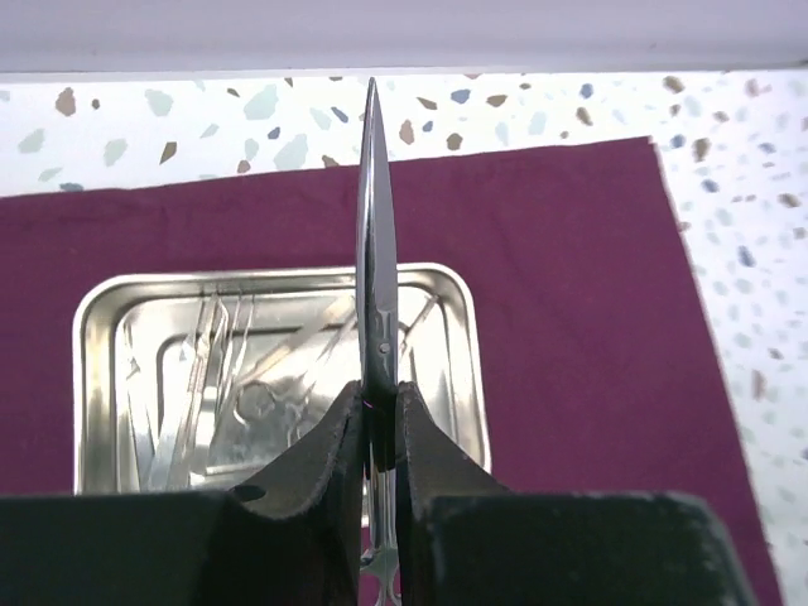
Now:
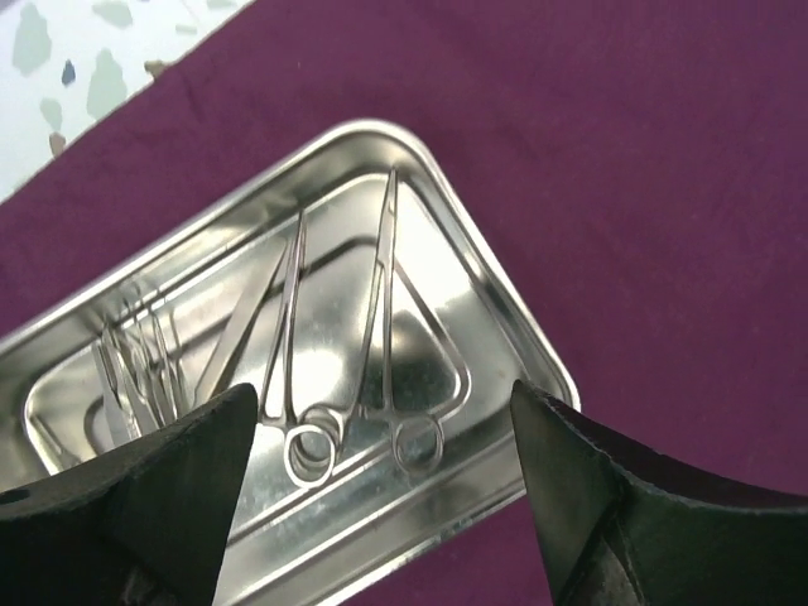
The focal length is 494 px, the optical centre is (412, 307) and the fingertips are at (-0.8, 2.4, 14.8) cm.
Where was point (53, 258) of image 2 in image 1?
[203, 232]
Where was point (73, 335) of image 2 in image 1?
[189, 288]
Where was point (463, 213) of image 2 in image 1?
[474, 341]
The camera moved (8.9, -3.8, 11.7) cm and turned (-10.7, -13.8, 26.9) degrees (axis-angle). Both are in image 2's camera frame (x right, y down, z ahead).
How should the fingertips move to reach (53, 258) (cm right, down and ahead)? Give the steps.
Same point in image 1: (203, 232)
Lens distortion: small
With the camera's turn undone = (203, 232) rotated by (10.7, 13.8, -26.9) degrees = (294, 220)
Parallax in x = 294 - 53 = 241 px
Pixels from centre = 294 - 412 = -118 px
Depth = (focal length * move right - pixels from centre * move ahead) / parallax = (494 * 8.9 - (-118) * 11.7) / 241 = (4396.6 - (-1380.6)) / 241 = 5777.2 / 241 = 24.0 cm
Right of the camera ~ -17.7 cm
Down from the camera ~ -2.4 cm
Offset = (right, down, depth) - fingertips = (-17.7, -2.4, 24.0) - (-0.8, 2.4, 14.8) = (-16.9, -4.8, 9.2) cm
If I closed now, would that point be between the fingertips? no
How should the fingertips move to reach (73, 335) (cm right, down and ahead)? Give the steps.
Same point in image 1: (189, 288)
Lens distortion: small
With the camera's turn undone = (189, 288) rotated by (10.7, 13.8, -26.9) degrees = (310, 273)
Parallax in x = 310 - 73 = 237 px
Pixels from centre = 310 - 412 = -102 px
Depth = (focal length * move right - pixels from centre * move ahead) / parallax = (494 * 8.9 - (-102) * 11.7) / 237 = (4396.6 - (-1193.4)) / 237 = 5590 / 237 = 23.6 cm
Right of the camera ~ -16.4 cm
Down from the camera ~ 1.4 cm
Offset = (right, down, depth) - fingertips = (-16.4, 1.4, 23.6) - (-0.8, 2.4, 14.8) = (-15.6, -1.0, 8.8) cm
If I closed now, would that point be between the fingertips? no
